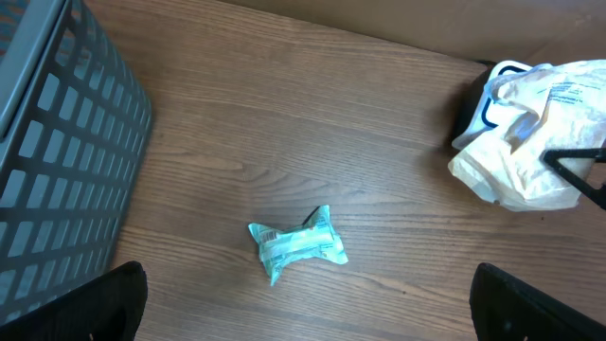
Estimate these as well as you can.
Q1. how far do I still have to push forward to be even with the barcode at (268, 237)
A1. Roughly 0.260 m ahead of the tips.

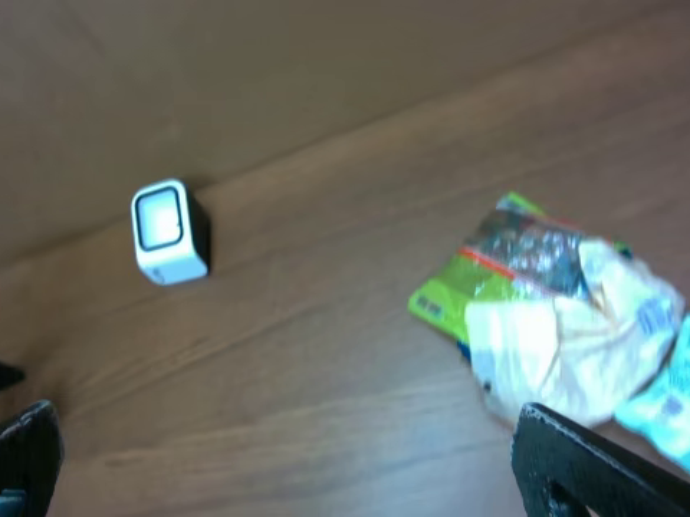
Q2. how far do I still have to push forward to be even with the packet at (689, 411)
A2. Roughly 0.215 m ahead of the tips.

